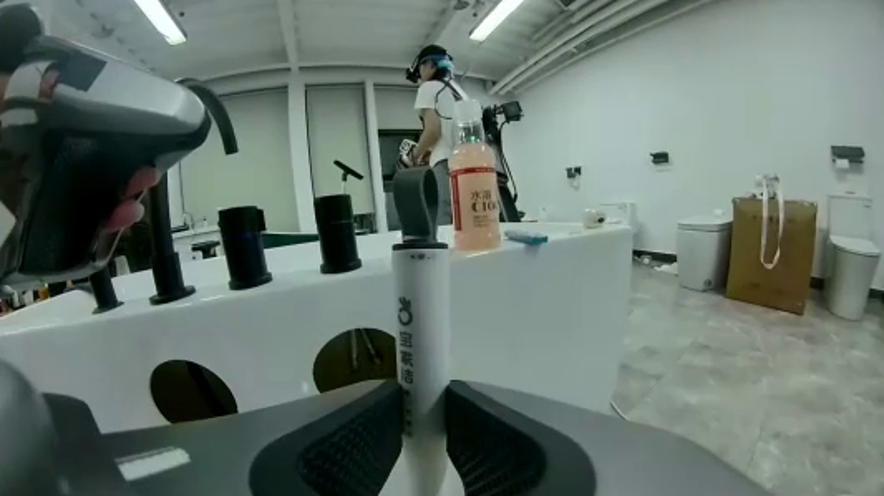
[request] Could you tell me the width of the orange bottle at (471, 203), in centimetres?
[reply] About 5.6 centimetres
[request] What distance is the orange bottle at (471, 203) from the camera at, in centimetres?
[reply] About 28.2 centimetres
